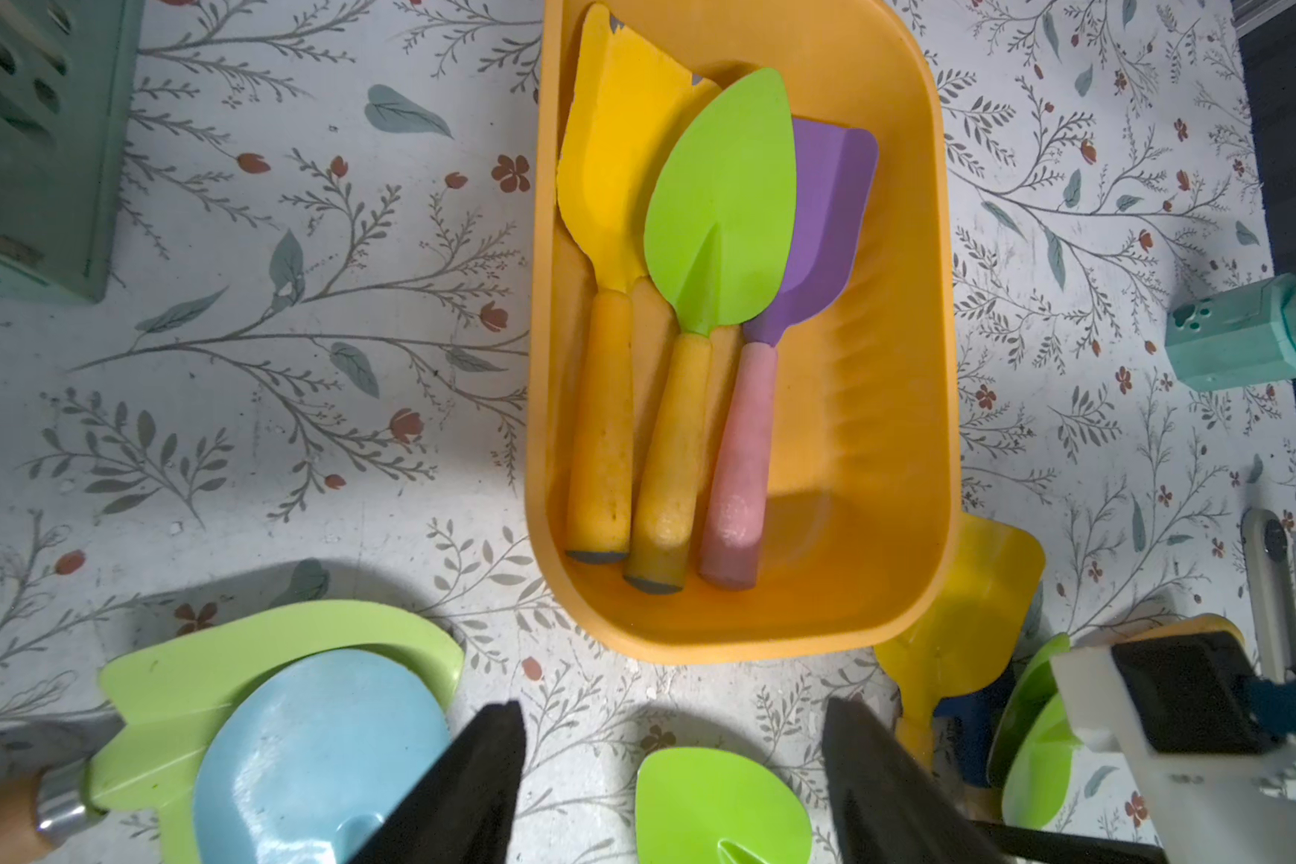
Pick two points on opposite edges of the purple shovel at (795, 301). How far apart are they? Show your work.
True span ≈ 20.1 cm
Edge pixels: (726, 588), (839, 126)
Span in pixels = sqrt((839 - 726)^2 + (588 - 126)^2) = 476 px
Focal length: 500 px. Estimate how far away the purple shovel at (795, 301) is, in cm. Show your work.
Distance = focal length * true span / span in pixels = 500 * 20.1 / 476 = 21.1 cm
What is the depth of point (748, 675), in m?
0.23
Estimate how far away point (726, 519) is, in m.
0.20
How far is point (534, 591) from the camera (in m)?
0.20
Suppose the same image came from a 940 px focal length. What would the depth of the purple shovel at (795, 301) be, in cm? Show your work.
Distance = focal length * true span / span in pixels = 940 * 20.1 / 476 = 39.7 cm
